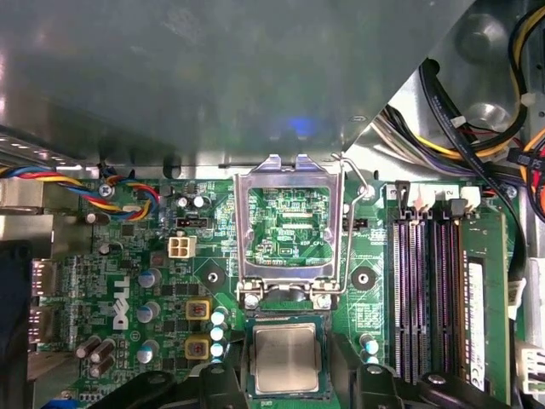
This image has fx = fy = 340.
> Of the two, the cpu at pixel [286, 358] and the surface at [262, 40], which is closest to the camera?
the surface at [262, 40]
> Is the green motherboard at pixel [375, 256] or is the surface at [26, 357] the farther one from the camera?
the green motherboard at pixel [375, 256]
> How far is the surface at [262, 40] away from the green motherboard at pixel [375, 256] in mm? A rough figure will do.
132mm
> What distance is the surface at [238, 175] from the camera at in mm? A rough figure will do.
142mm
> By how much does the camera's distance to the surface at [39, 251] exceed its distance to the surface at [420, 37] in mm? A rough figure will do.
81mm
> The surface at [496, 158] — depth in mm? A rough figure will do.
163mm
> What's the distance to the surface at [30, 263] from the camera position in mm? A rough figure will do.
118mm
